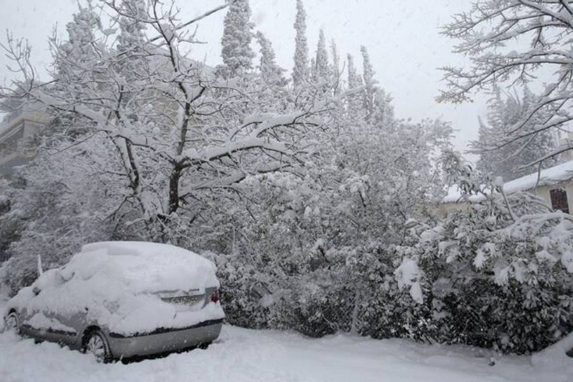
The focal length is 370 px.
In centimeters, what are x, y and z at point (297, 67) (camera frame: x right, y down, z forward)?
(121, -1348, 4081)

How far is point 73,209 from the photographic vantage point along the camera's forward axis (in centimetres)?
1179

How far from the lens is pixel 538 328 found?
463cm

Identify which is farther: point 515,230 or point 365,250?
point 365,250

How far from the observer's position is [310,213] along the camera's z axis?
253 inches

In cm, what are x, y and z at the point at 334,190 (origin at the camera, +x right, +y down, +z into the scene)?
(88, -1, 685)

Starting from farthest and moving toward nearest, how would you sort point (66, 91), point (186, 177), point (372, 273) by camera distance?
point (186, 177)
point (66, 91)
point (372, 273)

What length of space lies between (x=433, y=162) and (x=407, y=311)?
298 centimetres

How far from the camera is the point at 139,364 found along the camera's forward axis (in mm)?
4457

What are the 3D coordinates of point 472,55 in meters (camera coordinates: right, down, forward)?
(3.86, -2.82, 7.77)

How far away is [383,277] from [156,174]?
278 inches

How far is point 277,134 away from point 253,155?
92 cm

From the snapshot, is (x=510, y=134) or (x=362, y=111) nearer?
(x=510, y=134)

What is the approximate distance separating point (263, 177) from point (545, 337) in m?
4.90

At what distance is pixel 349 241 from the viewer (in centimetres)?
662

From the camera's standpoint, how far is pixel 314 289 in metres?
6.33

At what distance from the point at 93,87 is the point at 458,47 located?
28.8 ft

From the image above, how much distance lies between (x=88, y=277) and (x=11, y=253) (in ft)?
42.9

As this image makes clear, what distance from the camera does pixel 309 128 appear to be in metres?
9.51

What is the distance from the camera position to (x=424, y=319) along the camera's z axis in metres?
5.69

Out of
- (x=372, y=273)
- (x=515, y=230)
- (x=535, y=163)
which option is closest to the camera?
(x=515, y=230)

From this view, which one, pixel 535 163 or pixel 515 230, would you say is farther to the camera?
pixel 535 163

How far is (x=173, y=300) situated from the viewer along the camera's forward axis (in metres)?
4.89
